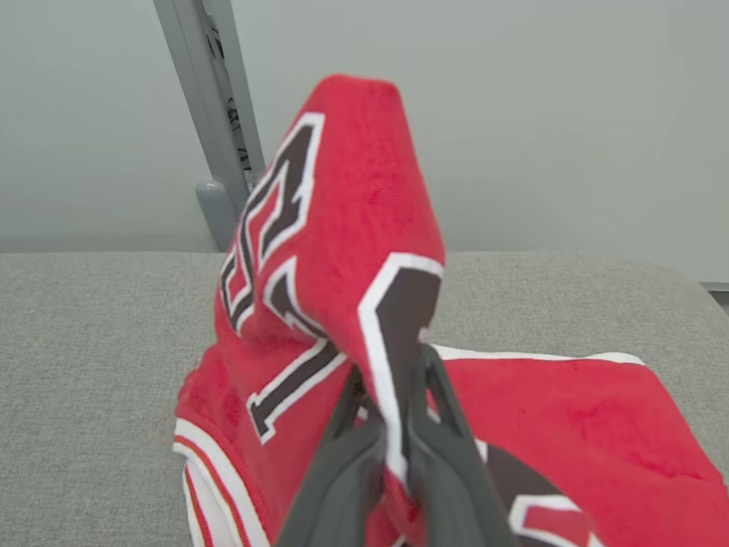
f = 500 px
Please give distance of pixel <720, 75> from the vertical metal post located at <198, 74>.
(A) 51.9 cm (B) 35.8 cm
A
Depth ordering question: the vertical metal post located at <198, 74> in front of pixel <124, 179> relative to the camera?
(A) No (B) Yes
B
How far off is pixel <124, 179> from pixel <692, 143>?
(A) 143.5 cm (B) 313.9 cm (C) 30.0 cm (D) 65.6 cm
D
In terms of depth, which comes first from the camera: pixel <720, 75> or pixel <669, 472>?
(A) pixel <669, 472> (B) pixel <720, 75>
A
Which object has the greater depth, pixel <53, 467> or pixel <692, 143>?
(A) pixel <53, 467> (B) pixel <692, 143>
B
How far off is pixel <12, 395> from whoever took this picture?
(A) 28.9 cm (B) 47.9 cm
A
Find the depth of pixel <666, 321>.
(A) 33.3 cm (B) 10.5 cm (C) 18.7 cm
A
